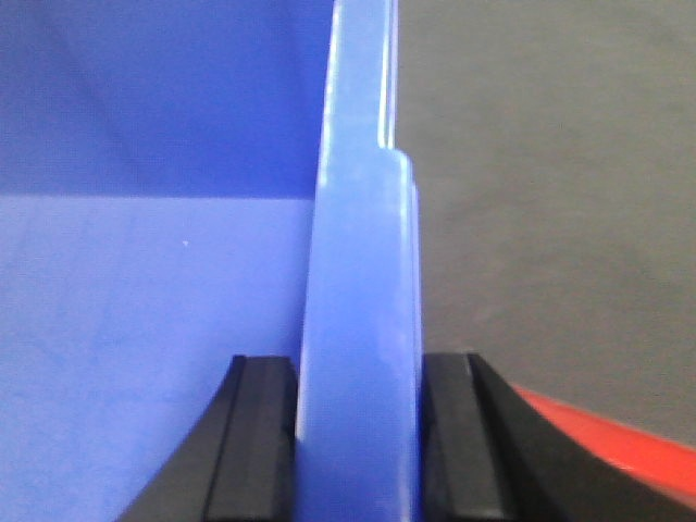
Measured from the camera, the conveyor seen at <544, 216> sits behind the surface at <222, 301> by 216 mm.
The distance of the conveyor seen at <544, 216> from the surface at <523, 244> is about 44 mm.
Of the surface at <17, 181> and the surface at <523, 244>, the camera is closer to the surface at <17, 181>.
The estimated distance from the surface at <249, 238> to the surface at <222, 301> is 42 mm.
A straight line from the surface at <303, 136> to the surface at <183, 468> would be 219 mm long.
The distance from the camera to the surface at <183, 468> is 78 mm.
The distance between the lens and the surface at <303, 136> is 279 mm.
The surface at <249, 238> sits 314 mm from the camera.
